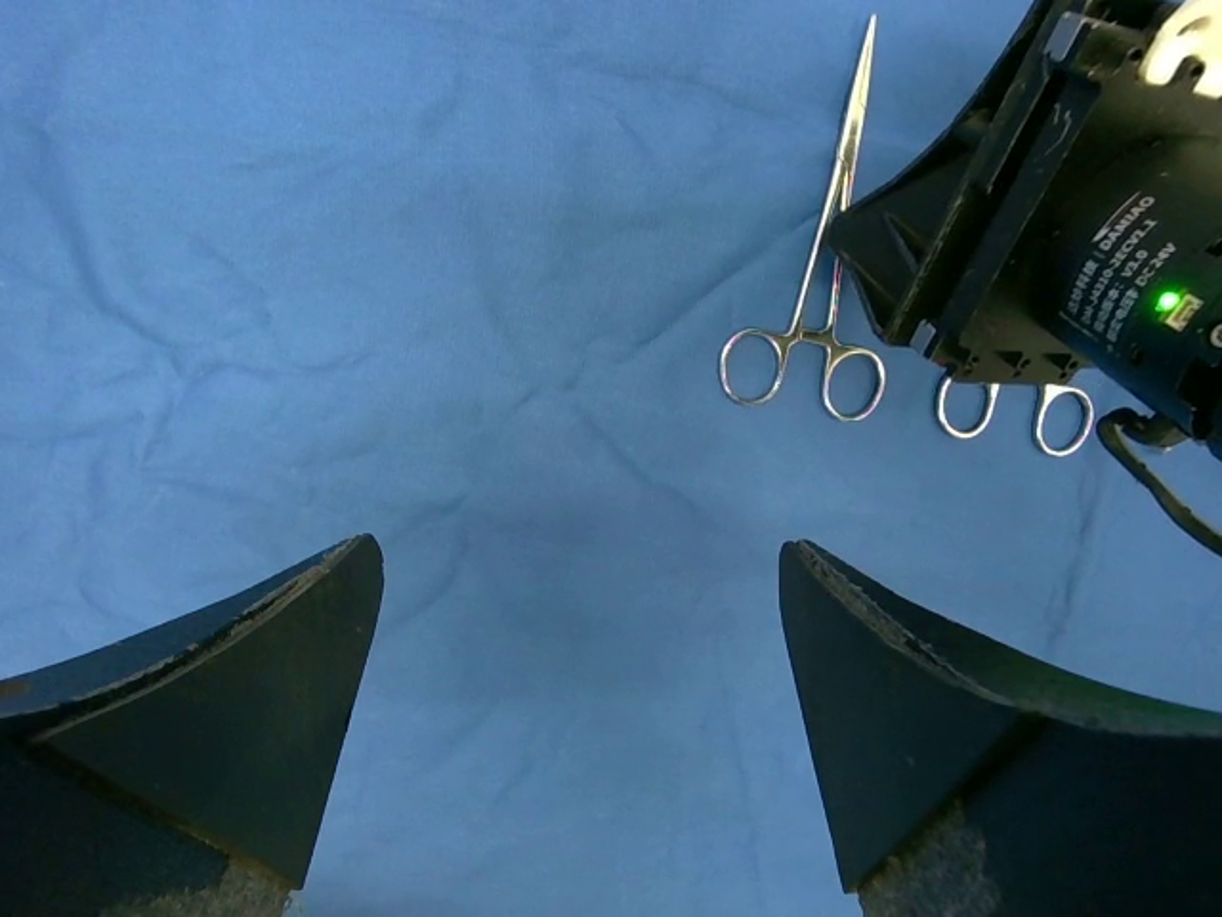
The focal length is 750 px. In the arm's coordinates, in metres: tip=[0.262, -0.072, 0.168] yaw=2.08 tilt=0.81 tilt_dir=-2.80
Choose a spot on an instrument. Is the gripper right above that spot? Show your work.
Instrument: at (783, 342)
Going straight down, the gripper lands at: (534, 476)
Offset right in the image ≈ 0.101 m
Offset up in the image ≈ 0.054 m
Image right, in the arm's axes = (cos(yaw), sin(yaw)) = (cos(2.08), sin(2.08)) = (-0.487, 0.873)
Image up, in the arm's axes = (-sin(yaw), cos(yaw)) = (-0.873, -0.487)
Move = offset right · image right + offset up · image up = 0.101 · (-0.487, 0.873) + 0.054 · (-0.873, -0.487) = (-0.096, 0.062) m
Target = tip + move = (0.262, -0.072) + (-0.096, 0.062) = (0.166, -0.010) m
Length of the move = √((-0.096)² + 0.062²) = 0.114 m
Lined up (within 0.02 m)? 0.114 ≥ 0.02, so no
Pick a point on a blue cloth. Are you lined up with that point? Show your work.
Blue cloth: at (401, 272)
Going straight down, the gripper lands at: (534, 476)
Offset right in the image ≈ -0.050 m
Offset up in the image ≈ 0.077 m
Image right, in the arm's axes = (cos(yaw), sin(yaw)) = (cos(2.08), sin(2.08)) = (-0.487, 0.873)
Image up, in the arm's axes = (-sin(yaw), cos(yaw)) = (-0.873, -0.487)
Move = offset right · image right + offset up · image up = -0.050 · (-0.487, 0.873) + 0.077 · (-0.873, -0.487) = (-0.043, -0.081) m
Target = tip + move = (0.262, -0.072) + (-0.043, -0.081) = (0.219, -0.153) m
Length of the move = √((-0.043)² + (-0.081)²) = 0.092 m
Lined up (within 0.02 m)? 0.092 ≥ 0.02, so no
